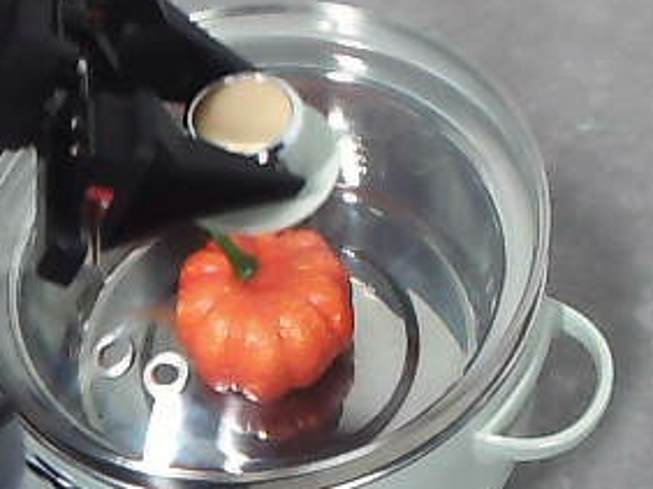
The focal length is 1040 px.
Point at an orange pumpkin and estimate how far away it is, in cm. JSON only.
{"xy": [262, 297], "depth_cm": 45.1}
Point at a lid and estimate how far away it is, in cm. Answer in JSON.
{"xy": [431, 216], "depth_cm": 51.7}
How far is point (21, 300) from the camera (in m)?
0.436
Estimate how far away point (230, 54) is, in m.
0.399
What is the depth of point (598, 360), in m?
0.418
